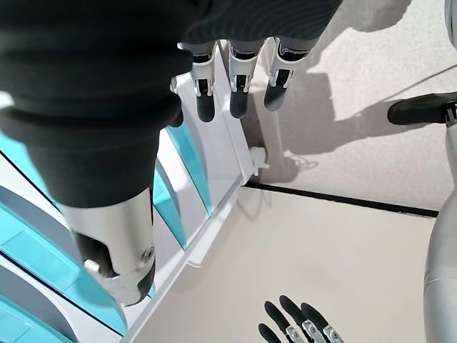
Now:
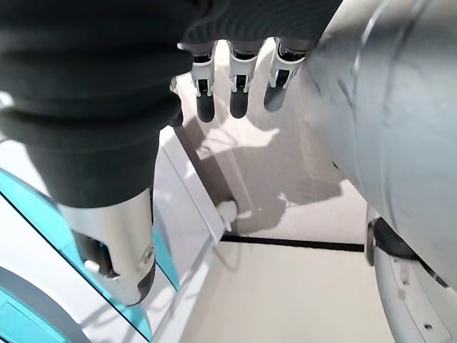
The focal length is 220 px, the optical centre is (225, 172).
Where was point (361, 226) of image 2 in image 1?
[393, 187]
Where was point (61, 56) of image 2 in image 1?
on the gripper
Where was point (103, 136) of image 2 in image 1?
on the gripper
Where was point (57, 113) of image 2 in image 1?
on the gripper
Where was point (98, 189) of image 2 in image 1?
on the gripper
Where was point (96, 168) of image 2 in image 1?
on the gripper
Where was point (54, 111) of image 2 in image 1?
on the gripper
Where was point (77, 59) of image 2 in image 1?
on the gripper
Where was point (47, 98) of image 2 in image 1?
on the gripper
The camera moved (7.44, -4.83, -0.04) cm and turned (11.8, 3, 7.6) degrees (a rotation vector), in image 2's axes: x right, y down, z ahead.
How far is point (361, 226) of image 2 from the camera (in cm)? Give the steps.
Same point in image 1: (393, 187)
Lens distortion: small
Corrected for the turn = (393, 187) rotated by (-11.8, -3, -7.6) degrees = (383, 210)
Disparity in x = 383 - 361 = 22 px
Pixels from centre = 383 - 225 = 158 px
Depth = (focal length · move right - pixels from centre · move ahead) / disparity = (220 · 7.44 - 158 · (-0.04)) / 22 = (1636.8 - (-6.32)) / 22 = 1643.12 / 22 = 74.7 cm
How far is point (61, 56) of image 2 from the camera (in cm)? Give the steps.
Same point in image 1: it moves with the camera, so can't triangulate
Estimated depth ≈ 3.7 cm
